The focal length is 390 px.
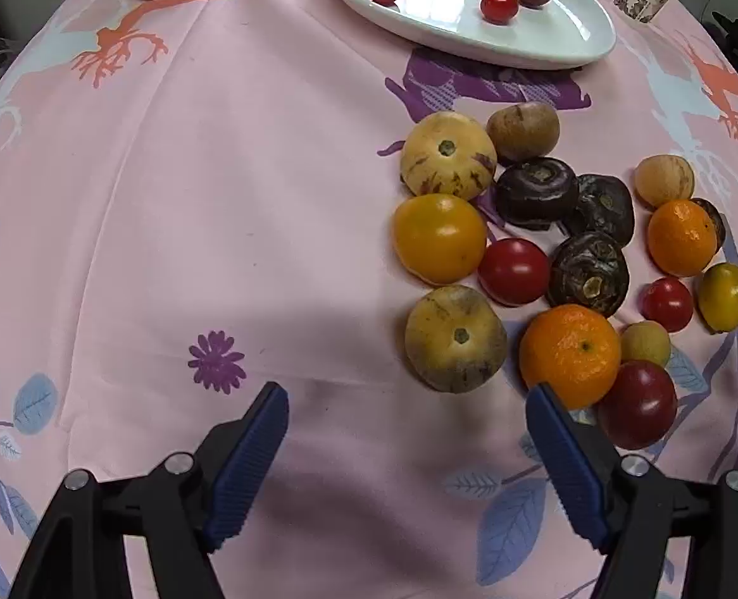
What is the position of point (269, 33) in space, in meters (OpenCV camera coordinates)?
(-0.076, -0.186, 0.223)

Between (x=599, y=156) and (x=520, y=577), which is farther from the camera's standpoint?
(x=599, y=156)

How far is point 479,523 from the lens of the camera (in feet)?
0.457

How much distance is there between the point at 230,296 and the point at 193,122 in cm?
11.3

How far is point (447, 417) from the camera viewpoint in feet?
0.512

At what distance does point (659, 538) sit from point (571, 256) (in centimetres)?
13.7

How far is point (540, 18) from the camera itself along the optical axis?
0.257m

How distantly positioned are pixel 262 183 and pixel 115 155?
102mm

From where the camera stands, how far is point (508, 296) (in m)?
0.162

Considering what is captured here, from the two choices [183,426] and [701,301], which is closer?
[183,426]

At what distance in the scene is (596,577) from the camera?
12.8 cm

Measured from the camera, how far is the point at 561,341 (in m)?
0.140

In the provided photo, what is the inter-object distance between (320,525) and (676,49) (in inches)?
22.11

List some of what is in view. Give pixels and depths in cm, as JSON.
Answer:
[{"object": "pale melon", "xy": [455, 338], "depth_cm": 14.2}]

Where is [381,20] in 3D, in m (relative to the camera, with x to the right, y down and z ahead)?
(0.004, -0.182, 0.207)

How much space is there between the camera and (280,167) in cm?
18.9

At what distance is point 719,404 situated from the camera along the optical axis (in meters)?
0.160

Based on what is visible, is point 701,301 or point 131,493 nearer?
point 131,493
